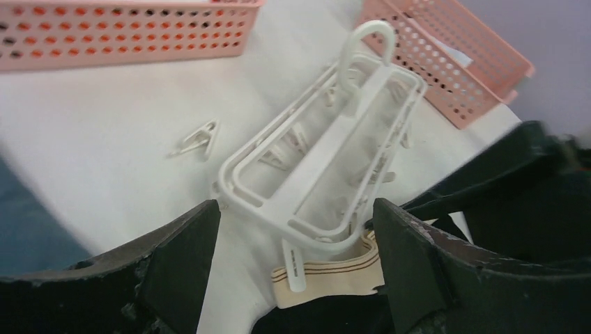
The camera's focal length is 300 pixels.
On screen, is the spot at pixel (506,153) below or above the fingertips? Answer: Above.
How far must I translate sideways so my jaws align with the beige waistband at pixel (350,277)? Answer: Right by 4.5 centimetres.
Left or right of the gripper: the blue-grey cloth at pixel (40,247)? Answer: Left.
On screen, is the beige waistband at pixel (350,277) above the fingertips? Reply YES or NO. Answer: NO.
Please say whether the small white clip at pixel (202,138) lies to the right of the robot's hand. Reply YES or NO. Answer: NO.
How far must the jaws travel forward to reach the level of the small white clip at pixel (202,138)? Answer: 15.5 centimetres.
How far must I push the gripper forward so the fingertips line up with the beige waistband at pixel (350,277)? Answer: 1.0 centimetres.
